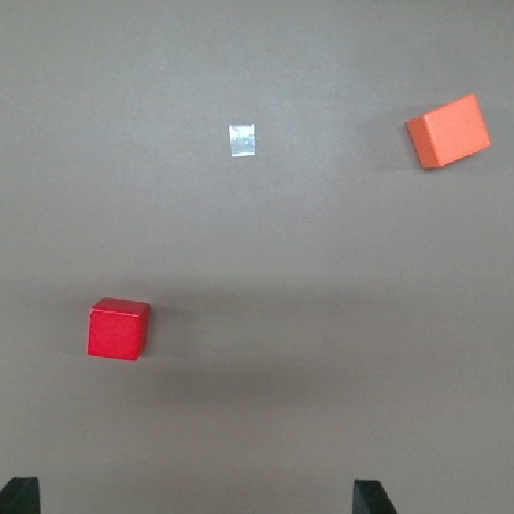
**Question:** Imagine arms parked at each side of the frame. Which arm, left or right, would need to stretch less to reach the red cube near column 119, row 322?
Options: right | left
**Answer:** left

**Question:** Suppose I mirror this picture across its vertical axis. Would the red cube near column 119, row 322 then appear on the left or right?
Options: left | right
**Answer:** right

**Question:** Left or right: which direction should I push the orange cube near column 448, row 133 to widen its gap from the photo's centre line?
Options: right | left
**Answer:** right

